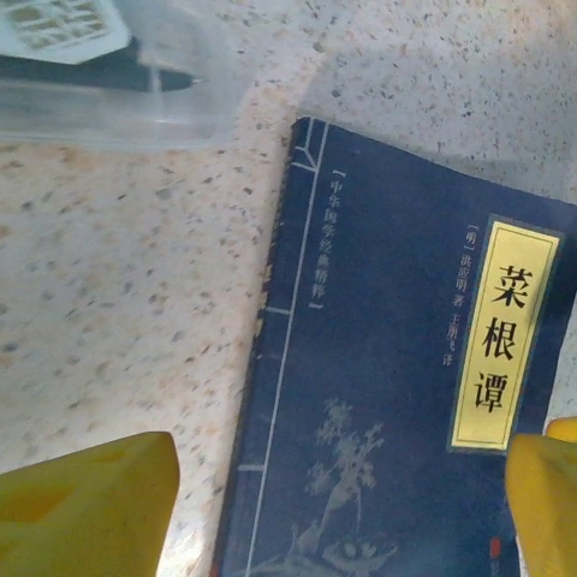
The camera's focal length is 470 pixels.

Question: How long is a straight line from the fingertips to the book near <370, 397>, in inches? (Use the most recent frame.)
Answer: around 2.9 inches

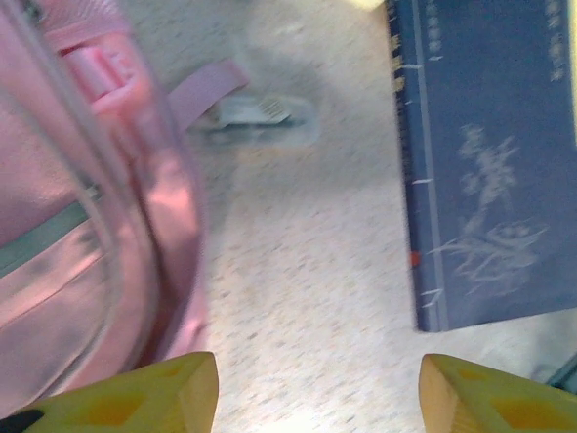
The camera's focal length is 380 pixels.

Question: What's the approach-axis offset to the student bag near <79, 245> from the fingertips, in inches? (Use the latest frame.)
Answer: around 2.7 inches

